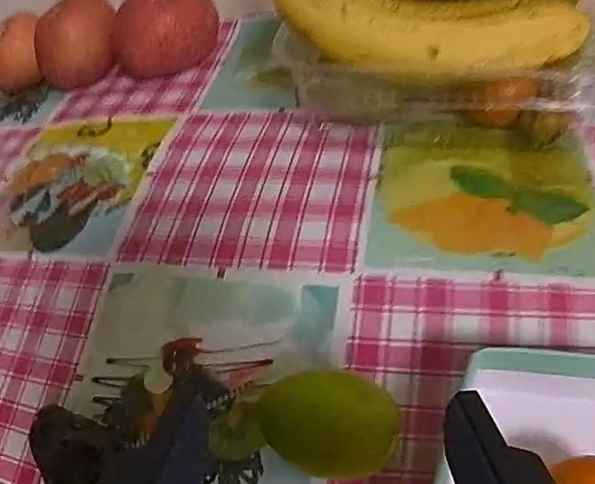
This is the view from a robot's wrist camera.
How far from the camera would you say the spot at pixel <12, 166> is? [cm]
33.5 cm
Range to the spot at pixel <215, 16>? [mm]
361 mm
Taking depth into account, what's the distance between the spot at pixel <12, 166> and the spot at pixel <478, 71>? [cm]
30.3 cm
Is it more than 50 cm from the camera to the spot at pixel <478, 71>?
No
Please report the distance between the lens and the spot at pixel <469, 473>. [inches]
3.6 in
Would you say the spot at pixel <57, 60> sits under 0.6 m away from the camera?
Yes
